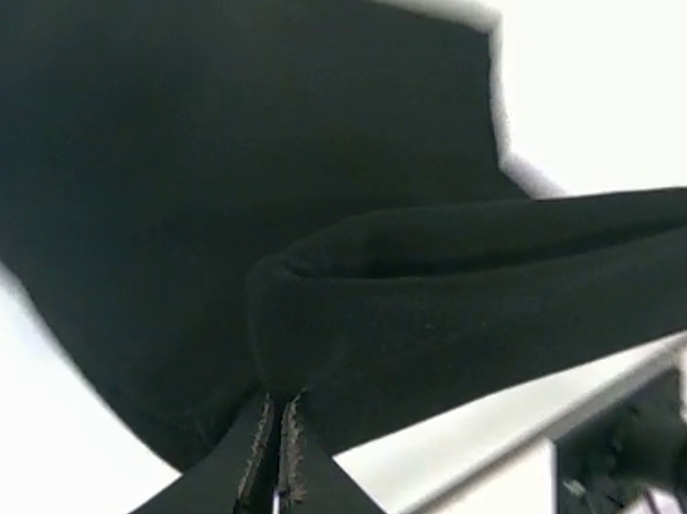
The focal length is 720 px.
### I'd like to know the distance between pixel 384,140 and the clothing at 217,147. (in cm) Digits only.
9.8

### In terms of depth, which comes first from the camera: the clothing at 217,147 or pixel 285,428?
pixel 285,428

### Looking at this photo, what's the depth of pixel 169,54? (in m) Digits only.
0.316

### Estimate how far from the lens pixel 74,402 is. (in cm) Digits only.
32.0

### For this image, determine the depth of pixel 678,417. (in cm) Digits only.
68.7

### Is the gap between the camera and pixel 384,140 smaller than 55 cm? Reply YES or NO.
YES.

